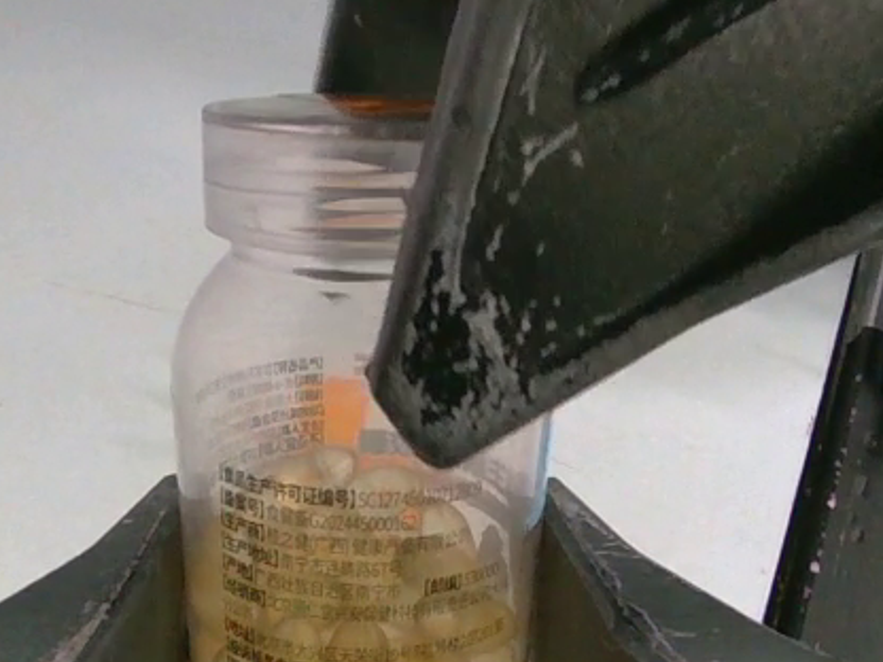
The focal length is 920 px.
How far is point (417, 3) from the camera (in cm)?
14.0
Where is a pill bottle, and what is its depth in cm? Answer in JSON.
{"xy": [355, 548], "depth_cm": 10.4}
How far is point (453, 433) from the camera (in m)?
0.084
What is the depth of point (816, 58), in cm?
7.2
